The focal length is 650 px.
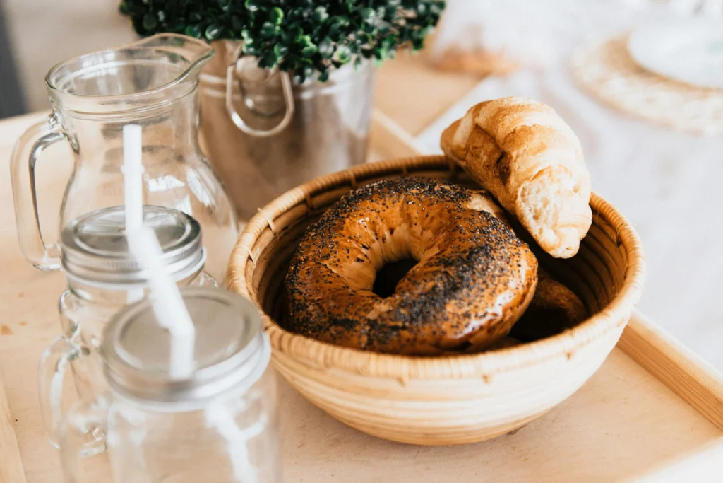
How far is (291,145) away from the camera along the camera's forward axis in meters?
0.81

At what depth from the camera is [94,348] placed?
0.50 metres

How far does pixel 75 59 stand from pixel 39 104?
1.22m

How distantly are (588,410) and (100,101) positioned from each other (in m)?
0.50

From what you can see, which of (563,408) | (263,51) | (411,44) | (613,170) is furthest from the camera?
(613,170)

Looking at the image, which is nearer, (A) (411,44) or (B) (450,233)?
(B) (450,233)

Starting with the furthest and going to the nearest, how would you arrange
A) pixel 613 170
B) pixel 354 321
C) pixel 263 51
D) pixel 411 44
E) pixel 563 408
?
1. pixel 613 170
2. pixel 411 44
3. pixel 263 51
4. pixel 563 408
5. pixel 354 321

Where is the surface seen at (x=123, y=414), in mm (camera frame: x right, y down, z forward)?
(-151, 110, 415)

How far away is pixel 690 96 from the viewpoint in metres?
1.31

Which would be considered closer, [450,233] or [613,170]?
[450,233]

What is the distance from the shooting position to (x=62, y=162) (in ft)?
3.37

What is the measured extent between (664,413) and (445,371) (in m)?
0.28

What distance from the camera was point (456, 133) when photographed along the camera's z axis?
67cm

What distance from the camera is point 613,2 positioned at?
1798 mm

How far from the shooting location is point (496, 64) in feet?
4.91

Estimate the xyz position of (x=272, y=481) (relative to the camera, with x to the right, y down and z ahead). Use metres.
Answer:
(-0.06, 0.18, 0.48)

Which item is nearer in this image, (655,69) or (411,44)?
(411,44)

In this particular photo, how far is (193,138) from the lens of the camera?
65 centimetres

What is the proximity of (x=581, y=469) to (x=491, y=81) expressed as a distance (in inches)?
42.2

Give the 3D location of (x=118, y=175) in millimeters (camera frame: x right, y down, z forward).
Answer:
(-224, -61, 604)

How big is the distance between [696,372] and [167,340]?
47 cm

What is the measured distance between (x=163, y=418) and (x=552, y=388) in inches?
10.6

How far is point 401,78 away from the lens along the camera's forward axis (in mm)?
1536
